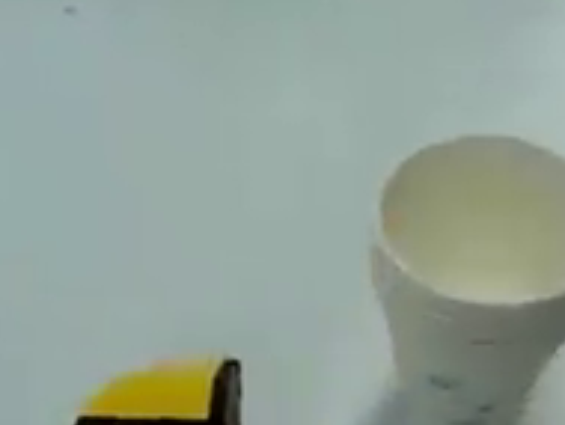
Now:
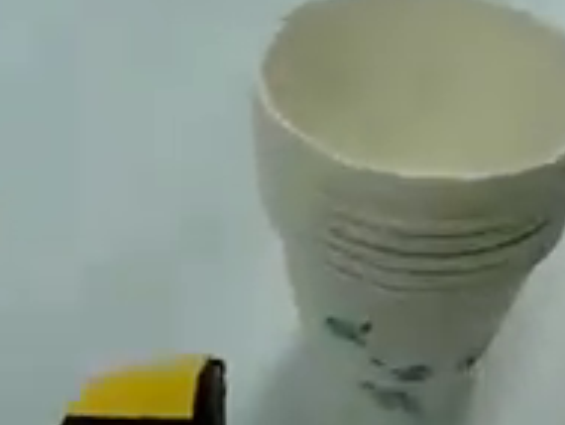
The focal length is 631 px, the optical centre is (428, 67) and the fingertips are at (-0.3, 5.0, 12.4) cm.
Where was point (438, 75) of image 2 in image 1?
[491, 203]
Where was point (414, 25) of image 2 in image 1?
[479, 172]
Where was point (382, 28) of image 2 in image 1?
[450, 177]
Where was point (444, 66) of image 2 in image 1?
[495, 197]
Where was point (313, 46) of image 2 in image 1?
[404, 199]
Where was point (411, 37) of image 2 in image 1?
[477, 181]
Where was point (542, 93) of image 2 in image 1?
out of view
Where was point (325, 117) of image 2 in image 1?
[419, 246]
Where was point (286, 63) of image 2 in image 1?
[388, 217]
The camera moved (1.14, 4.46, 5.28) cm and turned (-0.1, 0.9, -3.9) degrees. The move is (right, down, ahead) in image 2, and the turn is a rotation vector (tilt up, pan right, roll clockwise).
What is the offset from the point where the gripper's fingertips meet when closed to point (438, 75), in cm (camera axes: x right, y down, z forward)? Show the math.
Match in image 1: (491, 203)
Lens distortion: small
With the camera's turn undone = (491, 203) rotated by (0.1, -0.9, 3.9) degrees = (472, 205)
Disparity in y = 205 - 75 = 130 px
Pixels from centre = 205 - 67 = 138 px
Depth = (focal length * move down - pixels from centre * move ahead) / disparity = (631 * 4.46 - 138 * 5.28) / 130 = (2814.26 - 728.64) / 130 = 2085.62 / 130 = 16.0 cm
Right of the camera = (x - centre x) * depth / focal length = (438 - 428) * 16.0 / 631 = 0.3 cm
Down from the camera = (y - centre y) * depth / focal length = (75 - 67) * 16.0 / 631 = 0.2 cm
Offset = (right, down, depth) - fingertips = (0.3, 0.2, 16.0) - (-0.3, 5.0, 12.4) = (0.6, -4.8, 3.6) cm
Would the fingertips close on that exact spot? no
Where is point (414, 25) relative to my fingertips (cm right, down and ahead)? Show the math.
Match in image 1: (479, 172)
Lens distortion: small
With the camera's turn undone = (479, 172) rotated by (0.1, -0.9, 3.9) degrees = (462, 174)
Disparity in y = 174 - 25 = 149 px
Pixels from centre = 174 - 67 = 107 px
Depth = (focal length * move down - pixels from centre * move ahead) / disparity = (631 * 4.46 - 107 * 5.28) / 149 = (2814.26 - 564.96) / 149 = 2249.3 / 149 = 15.1 cm
Right of the camera = (x - centre x) * depth / focal length = (414 - 428) * 15.1 / 631 = -0.3 cm
Down from the camera = (y - centre y) * depth / focal length = (25 - 67) * 15.1 / 631 = -1.0 cm
Offset = (right, down, depth) - fingertips = (-0.3, -1.0, 15.1) - (-0.3, 5.0, 12.4) = (0.0, -6.0, 2.7) cm
Would the fingertips close on that exact spot? no
